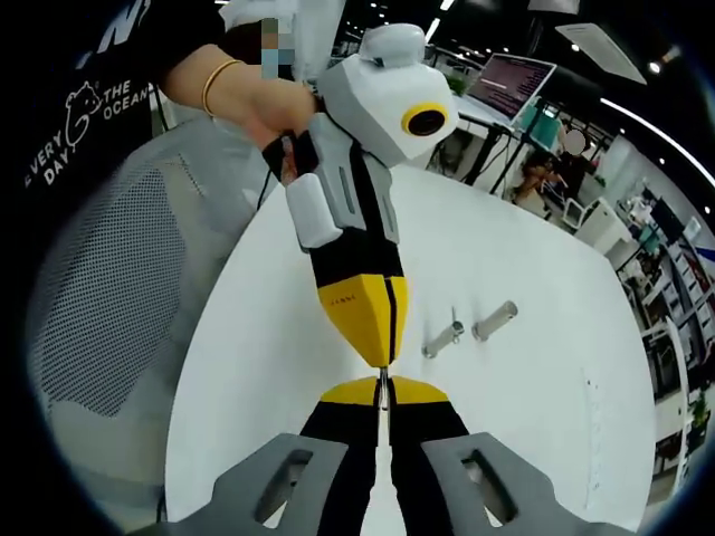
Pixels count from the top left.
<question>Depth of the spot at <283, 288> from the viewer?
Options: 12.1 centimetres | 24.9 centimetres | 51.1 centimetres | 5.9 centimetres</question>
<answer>24.9 centimetres</answer>
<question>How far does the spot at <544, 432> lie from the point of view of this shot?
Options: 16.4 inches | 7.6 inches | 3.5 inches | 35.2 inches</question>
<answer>7.6 inches</answer>
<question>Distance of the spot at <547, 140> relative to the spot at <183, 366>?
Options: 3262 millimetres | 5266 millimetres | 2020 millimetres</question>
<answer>2020 millimetres</answer>
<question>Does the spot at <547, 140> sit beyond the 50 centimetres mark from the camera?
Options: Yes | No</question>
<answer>Yes</answer>
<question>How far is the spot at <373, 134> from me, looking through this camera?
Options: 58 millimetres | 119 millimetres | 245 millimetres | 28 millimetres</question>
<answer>119 millimetres</answer>
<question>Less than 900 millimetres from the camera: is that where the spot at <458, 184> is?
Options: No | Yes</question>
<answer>Yes</answer>
